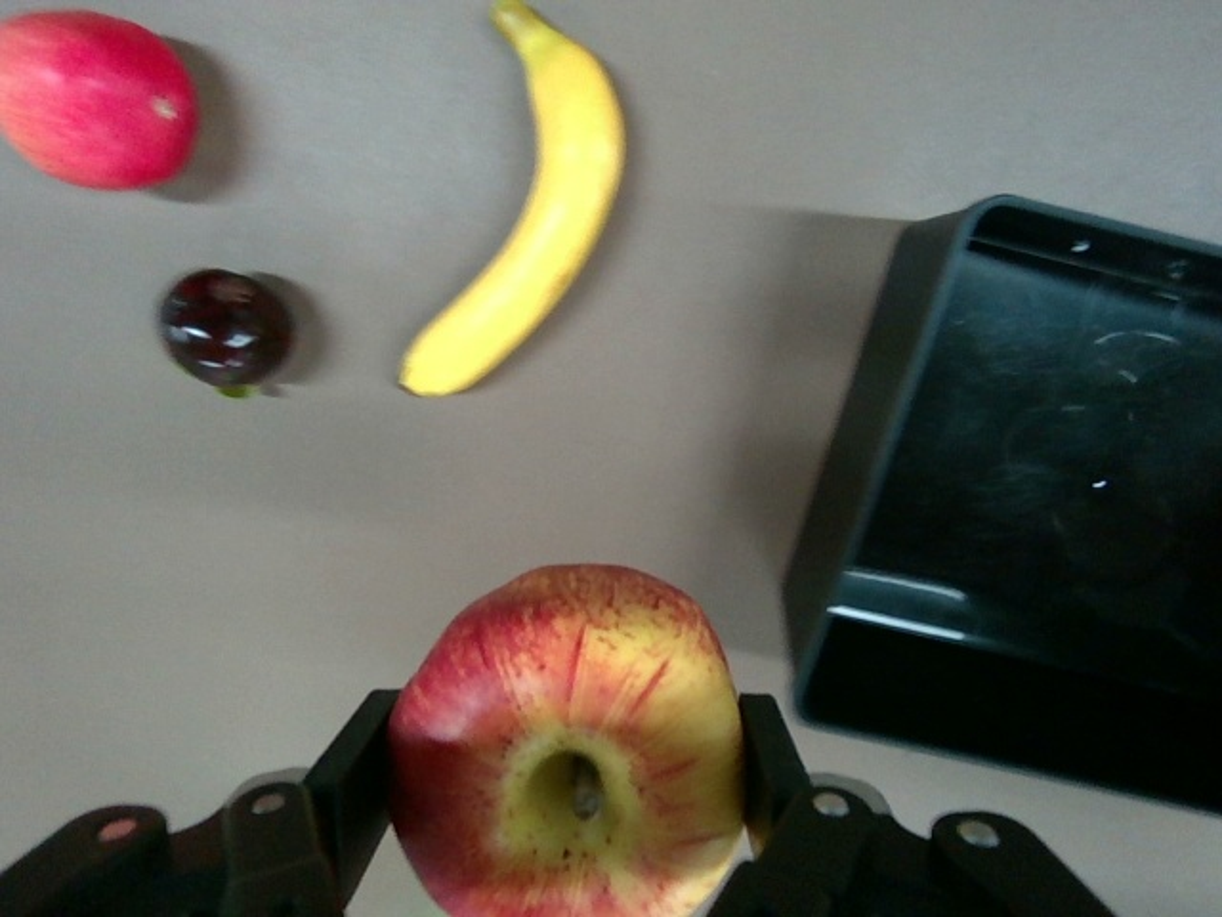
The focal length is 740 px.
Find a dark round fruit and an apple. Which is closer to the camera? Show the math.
Dark round fruit: at (226, 329), depth: about 35.4 cm
Apple: at (566, 730), depth: about 12.7 cm
Comparison: 12.7 < 35.4
Answer: apple
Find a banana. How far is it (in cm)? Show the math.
Location: (524, 281)
Edges: (484, 375), (570, 38)
Size in the image = sqrt((570 - 484)^2 + (375 - 38)^2) = 348 px
Physical size: about 15.9 cm
Distance from the camera = focal length * physical size / size in the image = 740 * 15.9 / 348 = 33.8 cm
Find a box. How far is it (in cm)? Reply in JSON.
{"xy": [1003, 577], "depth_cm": 42.7}
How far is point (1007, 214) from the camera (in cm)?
28.9
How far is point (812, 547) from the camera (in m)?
0.384
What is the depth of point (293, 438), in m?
0.425
